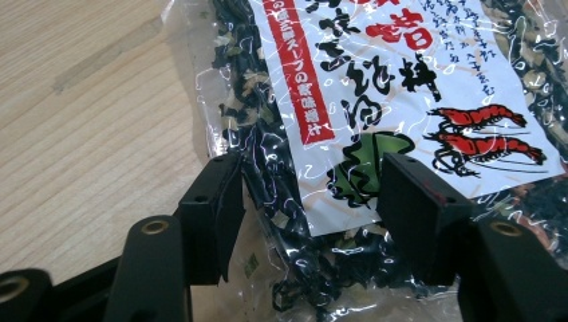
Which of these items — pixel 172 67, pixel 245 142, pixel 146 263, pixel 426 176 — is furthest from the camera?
pixel 172 67

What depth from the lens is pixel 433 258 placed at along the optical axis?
7.1cm

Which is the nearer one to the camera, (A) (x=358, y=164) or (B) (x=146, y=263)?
(B) (x=146, y=263)

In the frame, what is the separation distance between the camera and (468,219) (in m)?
0.068

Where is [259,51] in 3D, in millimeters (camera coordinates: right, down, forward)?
(-10, -44, 116)

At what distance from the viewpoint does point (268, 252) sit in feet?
0.324

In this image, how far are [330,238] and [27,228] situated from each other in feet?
0.395

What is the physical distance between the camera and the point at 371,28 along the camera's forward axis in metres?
0.124

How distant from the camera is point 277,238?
0.091 meters

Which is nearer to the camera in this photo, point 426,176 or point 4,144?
point 426,176

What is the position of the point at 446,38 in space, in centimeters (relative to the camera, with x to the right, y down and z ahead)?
(7.0, -5.3, 12.4)

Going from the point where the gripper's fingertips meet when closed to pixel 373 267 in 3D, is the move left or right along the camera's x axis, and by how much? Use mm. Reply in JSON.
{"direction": "right", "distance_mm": 18}

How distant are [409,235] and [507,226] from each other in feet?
0.072

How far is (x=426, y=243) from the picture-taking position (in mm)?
72

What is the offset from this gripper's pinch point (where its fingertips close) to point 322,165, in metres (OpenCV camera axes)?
(0.005, -0.006, -0.004)

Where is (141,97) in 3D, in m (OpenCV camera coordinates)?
(-0.067, -0.030, 0.136)

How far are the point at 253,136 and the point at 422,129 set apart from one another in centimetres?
6.1

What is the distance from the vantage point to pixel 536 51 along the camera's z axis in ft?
0.397

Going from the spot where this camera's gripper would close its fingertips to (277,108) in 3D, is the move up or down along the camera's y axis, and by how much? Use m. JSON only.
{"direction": "up", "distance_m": 0.026}

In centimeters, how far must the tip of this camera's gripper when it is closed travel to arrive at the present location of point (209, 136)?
4.6

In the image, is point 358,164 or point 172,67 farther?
point 172,67

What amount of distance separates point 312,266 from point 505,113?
97 mm

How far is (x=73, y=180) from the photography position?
0.123m

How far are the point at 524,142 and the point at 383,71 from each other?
0.060 m

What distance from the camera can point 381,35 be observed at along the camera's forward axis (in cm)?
12.3

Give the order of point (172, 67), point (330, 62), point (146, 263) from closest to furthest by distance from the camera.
point (146, 263) < point (330, 62) < point (172, 67)

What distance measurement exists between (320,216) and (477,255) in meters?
0.044
